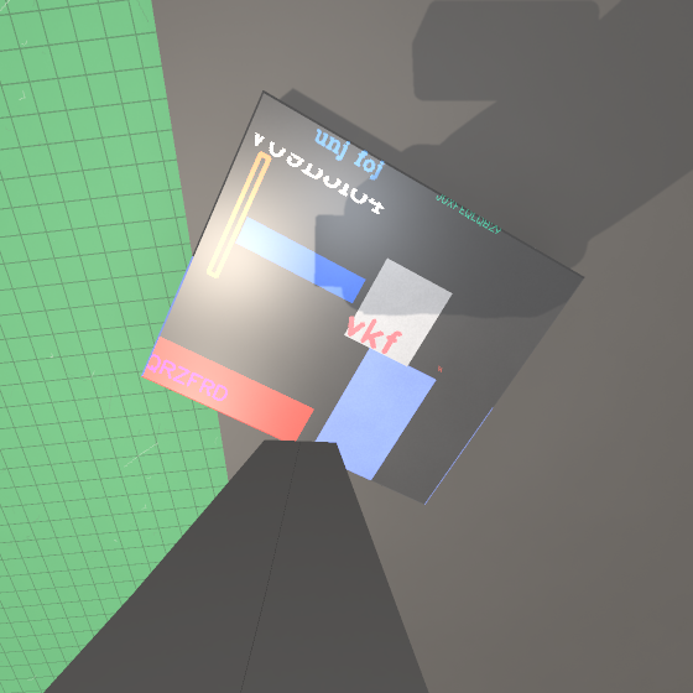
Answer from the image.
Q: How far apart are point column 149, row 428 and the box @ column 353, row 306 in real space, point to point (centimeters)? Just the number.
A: 12.5
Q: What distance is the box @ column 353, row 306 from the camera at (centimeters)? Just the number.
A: 18.2
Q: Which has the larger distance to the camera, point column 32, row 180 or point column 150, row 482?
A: point column 150, row 482
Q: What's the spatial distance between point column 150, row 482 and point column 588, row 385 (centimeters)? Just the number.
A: 22.1
